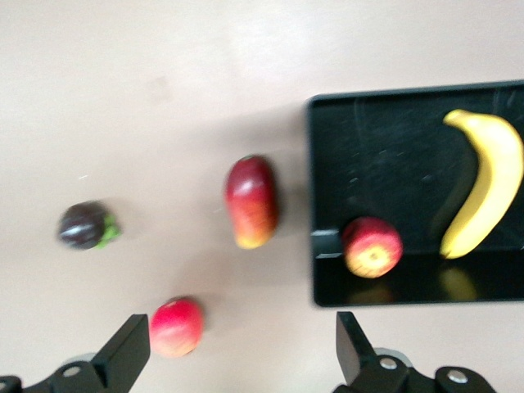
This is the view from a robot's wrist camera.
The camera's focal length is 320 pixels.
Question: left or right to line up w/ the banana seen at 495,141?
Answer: right

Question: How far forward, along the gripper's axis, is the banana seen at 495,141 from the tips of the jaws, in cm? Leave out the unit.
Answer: 19.2

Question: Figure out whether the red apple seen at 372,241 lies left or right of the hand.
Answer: right

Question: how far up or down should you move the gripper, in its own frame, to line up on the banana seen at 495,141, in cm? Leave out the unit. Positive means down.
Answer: -11.0

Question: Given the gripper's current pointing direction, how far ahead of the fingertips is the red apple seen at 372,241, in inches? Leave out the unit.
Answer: 8.5

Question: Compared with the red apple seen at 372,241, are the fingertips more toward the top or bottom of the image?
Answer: bottom

